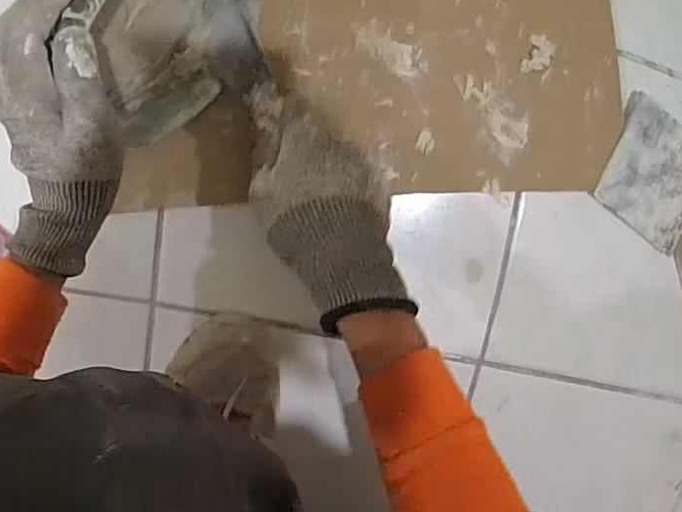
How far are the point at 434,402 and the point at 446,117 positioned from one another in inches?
9.50

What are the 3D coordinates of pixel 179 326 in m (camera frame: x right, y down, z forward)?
(-0.144, 0.062, 0.525)

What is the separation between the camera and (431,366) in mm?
376

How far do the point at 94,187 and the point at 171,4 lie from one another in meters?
0.169

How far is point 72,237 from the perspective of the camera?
1.171 feet

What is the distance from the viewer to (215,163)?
0.486 meters

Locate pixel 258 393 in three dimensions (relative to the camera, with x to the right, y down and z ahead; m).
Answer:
(-0.068, 0.114, 0.493)

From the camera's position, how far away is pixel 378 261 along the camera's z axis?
0.396 m

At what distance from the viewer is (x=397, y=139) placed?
0.492 meters

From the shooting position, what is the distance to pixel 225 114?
18.63 inches

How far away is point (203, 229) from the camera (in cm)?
50.9

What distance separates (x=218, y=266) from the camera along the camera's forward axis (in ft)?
1.691

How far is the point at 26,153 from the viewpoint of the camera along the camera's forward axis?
1.043 feet

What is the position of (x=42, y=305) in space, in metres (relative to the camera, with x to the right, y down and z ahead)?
(-0.188, 0.029, 0.351)
